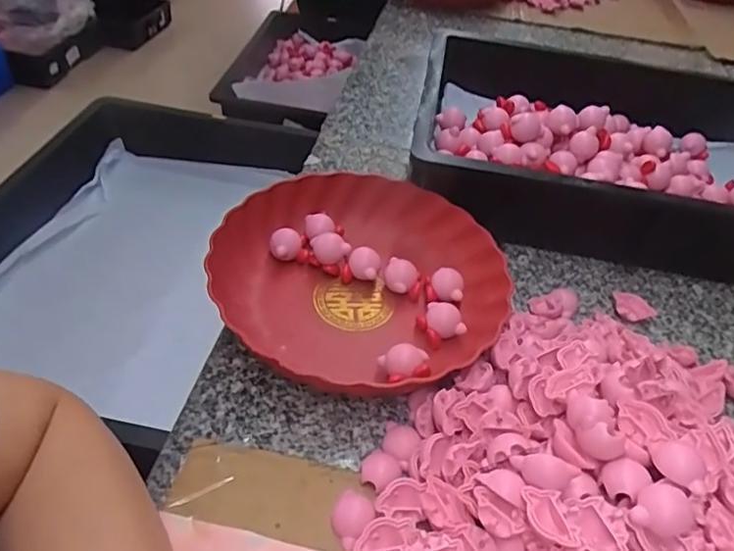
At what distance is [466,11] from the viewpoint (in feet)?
3.117

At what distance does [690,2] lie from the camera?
1.139 meters

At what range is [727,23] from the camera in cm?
109.6

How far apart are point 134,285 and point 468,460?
674 mm

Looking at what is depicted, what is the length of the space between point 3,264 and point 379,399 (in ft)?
1.794

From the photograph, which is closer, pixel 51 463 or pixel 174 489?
pixel 51 463

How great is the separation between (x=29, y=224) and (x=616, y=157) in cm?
69.1

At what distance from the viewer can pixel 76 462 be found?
0.979 ft

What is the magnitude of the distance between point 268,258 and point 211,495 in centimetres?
22.5

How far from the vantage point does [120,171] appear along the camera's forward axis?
0.950 metres

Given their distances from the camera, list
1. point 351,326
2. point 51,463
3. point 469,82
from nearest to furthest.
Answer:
point 51,463
point 351,326
point 469,82

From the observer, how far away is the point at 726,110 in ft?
2.330

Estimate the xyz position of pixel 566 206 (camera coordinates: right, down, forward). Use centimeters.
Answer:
(18.2, -6.3, 52.9)

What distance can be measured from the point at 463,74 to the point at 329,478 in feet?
1.718

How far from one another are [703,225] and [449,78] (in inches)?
12.99

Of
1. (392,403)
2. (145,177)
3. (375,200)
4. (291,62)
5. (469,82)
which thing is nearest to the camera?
(392,403)

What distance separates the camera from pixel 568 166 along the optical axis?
0.579 metres

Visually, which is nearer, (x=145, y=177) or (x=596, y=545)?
(x=596, y=545)

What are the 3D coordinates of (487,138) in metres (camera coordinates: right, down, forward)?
(0.121, -0.137, 0.581)

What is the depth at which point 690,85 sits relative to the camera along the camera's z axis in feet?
2.348

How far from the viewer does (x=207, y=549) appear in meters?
0.338

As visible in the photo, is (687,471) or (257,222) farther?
(257,222)

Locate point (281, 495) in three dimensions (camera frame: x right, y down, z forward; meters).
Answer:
(-0.054, 0.140, 0.367)
